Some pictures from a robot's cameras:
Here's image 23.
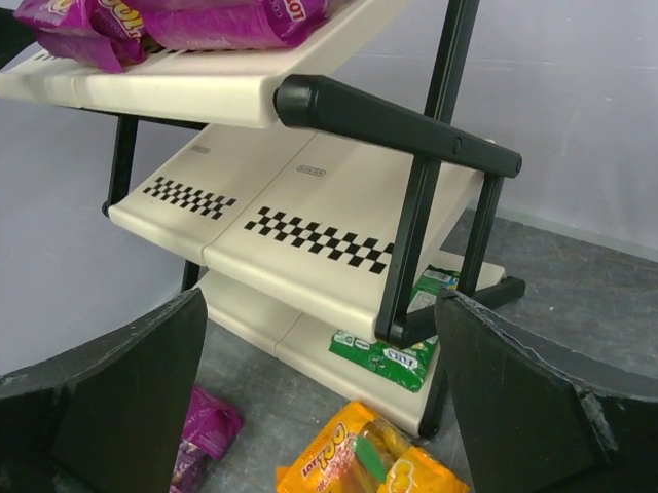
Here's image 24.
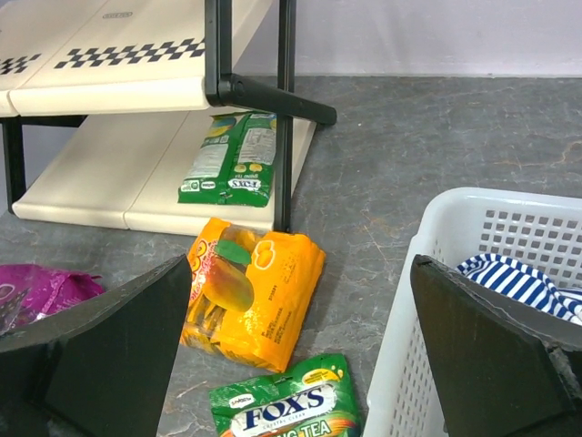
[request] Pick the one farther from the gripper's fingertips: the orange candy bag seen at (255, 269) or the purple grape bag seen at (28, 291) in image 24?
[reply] the purple grape bag
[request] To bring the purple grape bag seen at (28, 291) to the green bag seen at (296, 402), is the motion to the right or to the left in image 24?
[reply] right
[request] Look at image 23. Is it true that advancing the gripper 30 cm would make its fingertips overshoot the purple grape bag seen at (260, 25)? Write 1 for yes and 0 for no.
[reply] 1
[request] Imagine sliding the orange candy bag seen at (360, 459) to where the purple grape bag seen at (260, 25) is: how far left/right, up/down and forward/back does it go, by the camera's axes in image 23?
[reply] left: 6.9 cm / up: 32.6 cm / back: 20.9 cm
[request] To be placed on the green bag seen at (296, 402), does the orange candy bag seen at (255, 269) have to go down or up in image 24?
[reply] down
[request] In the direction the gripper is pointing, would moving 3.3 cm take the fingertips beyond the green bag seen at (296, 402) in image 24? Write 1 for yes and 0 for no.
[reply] 1
